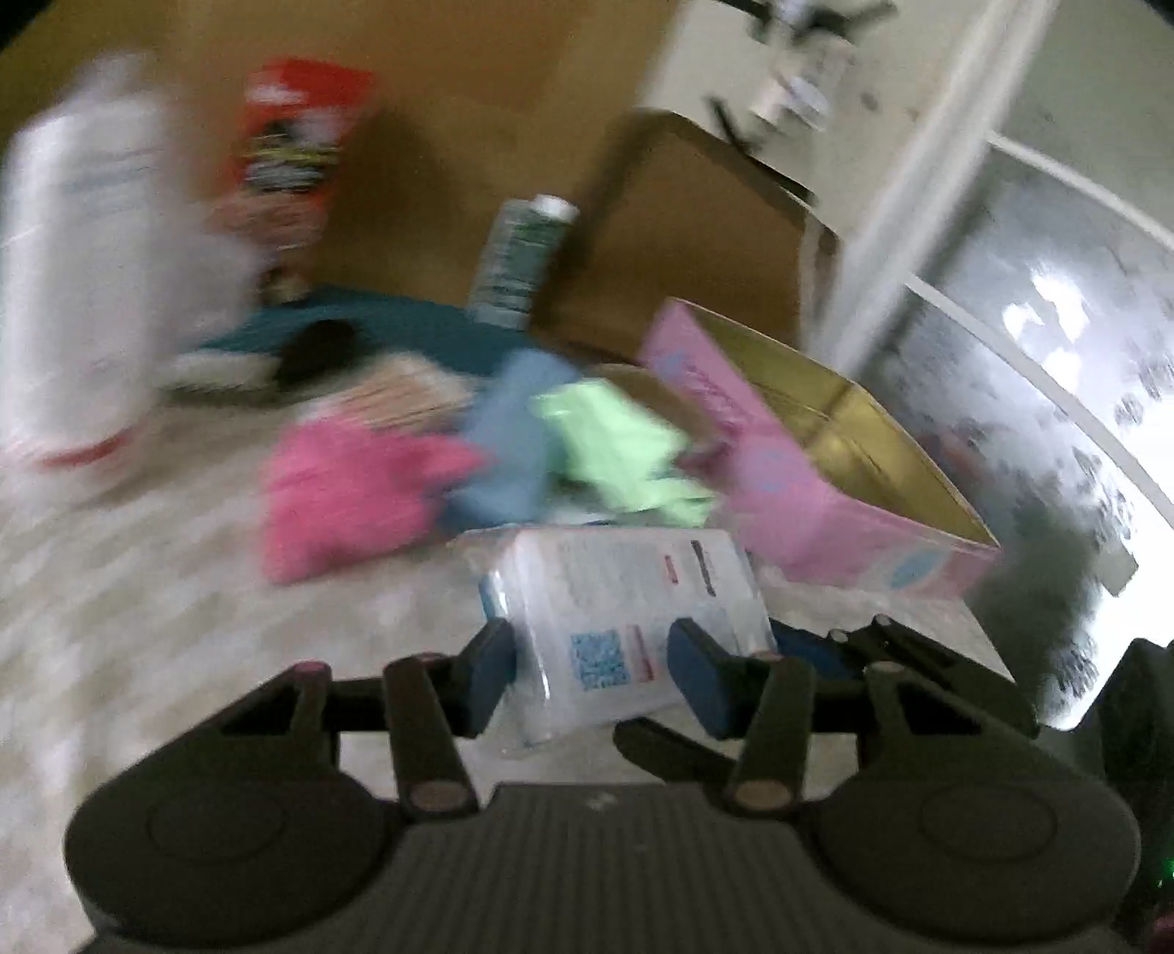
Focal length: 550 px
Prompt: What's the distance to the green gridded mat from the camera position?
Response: I can't find the green gridded mat in this picture.

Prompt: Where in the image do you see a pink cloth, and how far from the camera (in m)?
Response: column 345, row 492, 0.176 m

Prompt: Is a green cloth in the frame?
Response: Yes.

